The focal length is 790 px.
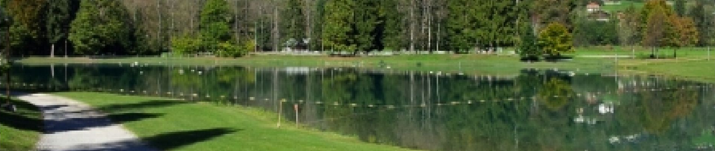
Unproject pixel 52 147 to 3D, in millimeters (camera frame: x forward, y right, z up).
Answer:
(22352, -8663, -2046)

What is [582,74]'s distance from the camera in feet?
238

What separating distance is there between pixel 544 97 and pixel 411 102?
8707 mm

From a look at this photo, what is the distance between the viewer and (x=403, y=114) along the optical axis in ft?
129

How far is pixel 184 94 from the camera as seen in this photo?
5323cm

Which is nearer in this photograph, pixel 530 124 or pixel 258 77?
pixel 530 124

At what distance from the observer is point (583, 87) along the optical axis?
186 ft

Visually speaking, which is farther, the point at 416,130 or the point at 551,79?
the point at 551,79

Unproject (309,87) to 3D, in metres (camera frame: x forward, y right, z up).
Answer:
(59.03, -3.56, -0.92)

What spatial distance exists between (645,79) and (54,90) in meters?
45.9

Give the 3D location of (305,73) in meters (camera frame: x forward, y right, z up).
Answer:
(79.26, -5.28, 0.17)

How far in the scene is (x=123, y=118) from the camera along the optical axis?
31.8 meters

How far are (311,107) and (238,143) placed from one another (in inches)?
728

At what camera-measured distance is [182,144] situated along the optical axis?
23755mm

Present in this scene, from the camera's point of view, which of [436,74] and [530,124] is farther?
[436,74]

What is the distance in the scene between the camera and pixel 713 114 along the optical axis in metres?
36.1

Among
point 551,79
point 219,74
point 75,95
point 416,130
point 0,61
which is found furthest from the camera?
point 219,74

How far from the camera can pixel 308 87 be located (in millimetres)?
58941

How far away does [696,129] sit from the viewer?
31.7 m

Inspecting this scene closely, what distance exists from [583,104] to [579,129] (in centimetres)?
1225

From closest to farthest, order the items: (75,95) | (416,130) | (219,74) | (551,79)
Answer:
(416,130) < (75,95) < (551,79) < (219,74)

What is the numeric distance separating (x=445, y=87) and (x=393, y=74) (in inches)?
717

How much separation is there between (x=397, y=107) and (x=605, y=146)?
1647 centimetres
